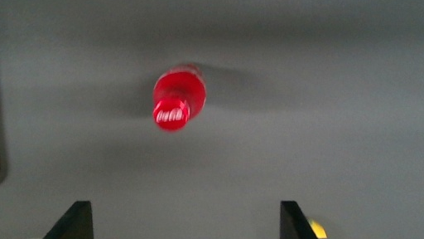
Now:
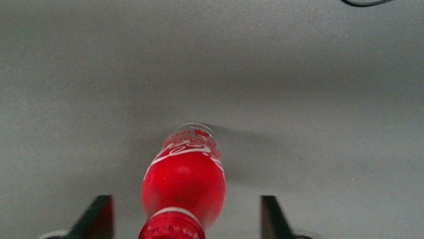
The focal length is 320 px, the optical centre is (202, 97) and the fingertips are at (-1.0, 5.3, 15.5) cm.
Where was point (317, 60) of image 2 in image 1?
[278, 16]
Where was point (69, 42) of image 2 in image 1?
[93, 1]
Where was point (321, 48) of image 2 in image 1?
[281, 7]
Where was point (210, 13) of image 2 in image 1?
out of view
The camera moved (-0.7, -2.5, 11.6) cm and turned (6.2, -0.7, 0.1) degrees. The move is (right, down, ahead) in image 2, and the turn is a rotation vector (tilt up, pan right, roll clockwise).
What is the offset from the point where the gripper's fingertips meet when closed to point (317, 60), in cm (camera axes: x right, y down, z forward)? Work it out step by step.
Same point in image 1: (278, 16)
Lens distortion: small
With the camera's turn undone = (278, 16) rotated by (-6.2, 0.7, -0.1) degrees = (280, 52)
Parallax in x = 280 - 317 = -37 px
Pixels from centre = 280 - 202 = 78 px
Depth = (focal length × move right - pixels from centre × move ahead) / parallax = (320 × (-0.7) - 78 × 11.6) / (-37) = (-224 - 904.8) / (-37) = -1128.8 / (-37) = 30.5 cm
Right of the camera = (x - centre x) × depth / focal length = (317 - 202) × 30.5 / 320 = 11.0 cm
Down from the camera = (y - centre y) × depth / focal length = (60 - 97) × 30.5 / 320 = -3.5 cm
Offset = (right, down, depth) - fingertips = (11.0, -3.5, 30.5) - (-1.0, 5.3, 15.5) = (12.0, -8.8, 15.0) cm
Is that point where the fingertips would close? no
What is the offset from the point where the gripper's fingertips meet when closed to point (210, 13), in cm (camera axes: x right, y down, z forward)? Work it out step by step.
Same point in image 1: out of view, so can't triangulate
Estimated depth ≈ 29.4 cm
Right of the camera = (x - centre x) × depth / focal length = (210 - 202) × 29.4 / 320 = 0.7 cm
Down from the camera = (y - centre y) × depth / focal length = (13 - 97) × 29.4 / 320 = -7.7 cm
Offset = (right, down, depth) - fingertips = (0.7, -7.7, 29.4) - (-1.0, 5.3, 15.5) = (1.7, -13.0, 13.9) cm
Is that point where the fingertips would close? no
